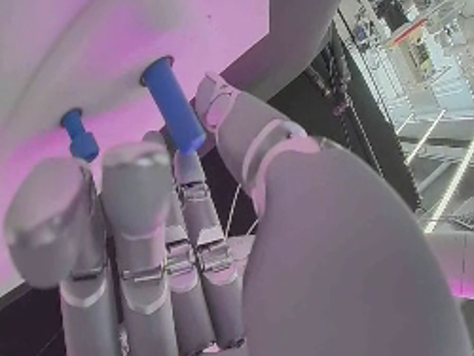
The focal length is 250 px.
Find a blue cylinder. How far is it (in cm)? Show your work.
Location: (186, 129)
Endpoints: (153, 62), (194, 150)
Span in the image = √((194 − 153)² + (150 − 62)²) = 97 px
Real span ≈ 4.5 cm
Depth = focal length × real span / span in the image = 250 × 4.5 / 97 = 11.6 cm
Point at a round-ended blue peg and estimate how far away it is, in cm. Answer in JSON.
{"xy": [84, 146], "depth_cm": 9.7}
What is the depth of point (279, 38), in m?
0.261
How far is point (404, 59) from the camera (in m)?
2.587
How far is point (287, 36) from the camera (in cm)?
27.6
